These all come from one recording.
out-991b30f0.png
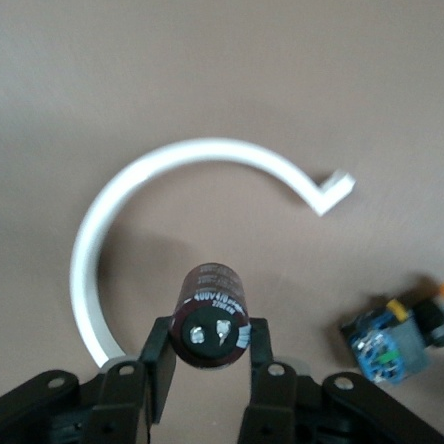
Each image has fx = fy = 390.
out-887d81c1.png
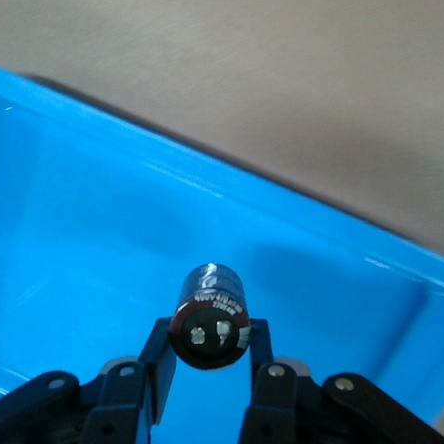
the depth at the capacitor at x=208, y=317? 5.7 inches
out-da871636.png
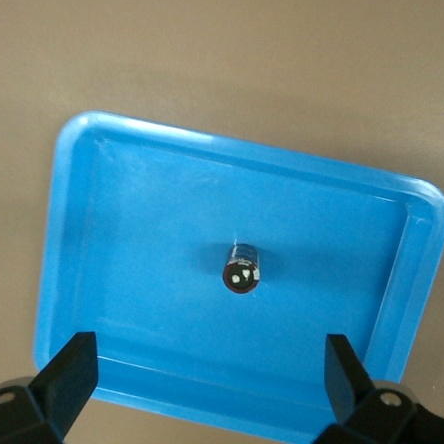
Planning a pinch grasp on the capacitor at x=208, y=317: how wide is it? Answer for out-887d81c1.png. 1.1 inches
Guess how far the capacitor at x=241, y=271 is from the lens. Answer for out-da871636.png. 12.3 inches
